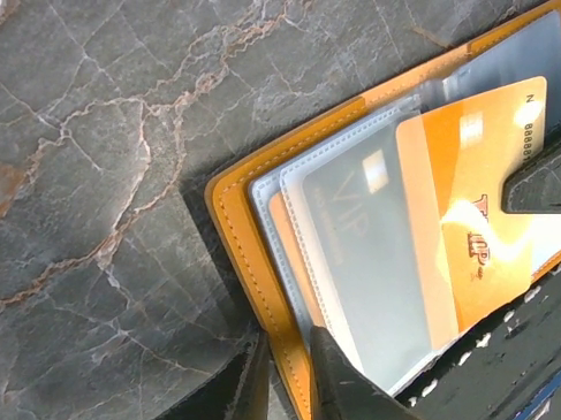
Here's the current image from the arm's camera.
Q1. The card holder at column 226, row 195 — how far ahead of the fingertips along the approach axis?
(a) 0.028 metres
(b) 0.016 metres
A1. b

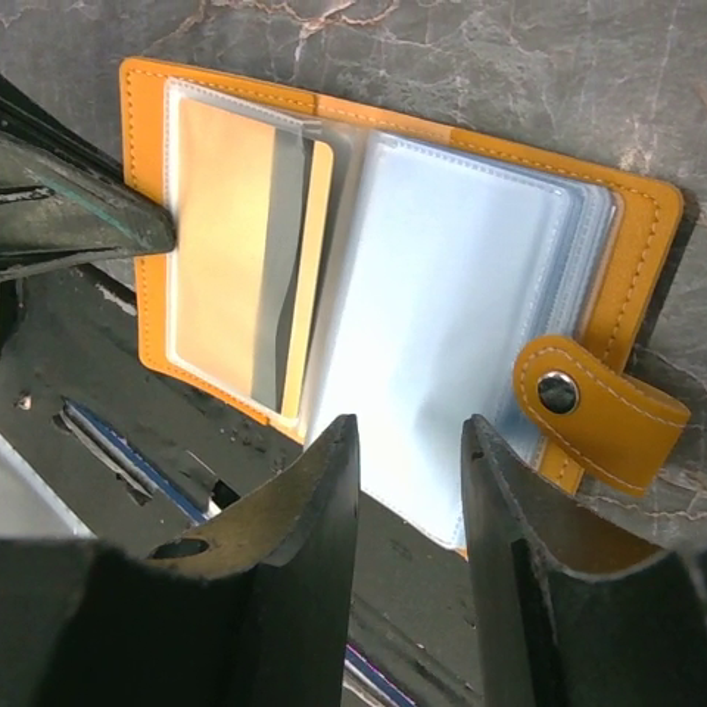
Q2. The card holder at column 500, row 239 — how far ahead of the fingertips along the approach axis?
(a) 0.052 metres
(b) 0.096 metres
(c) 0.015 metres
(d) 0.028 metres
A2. d

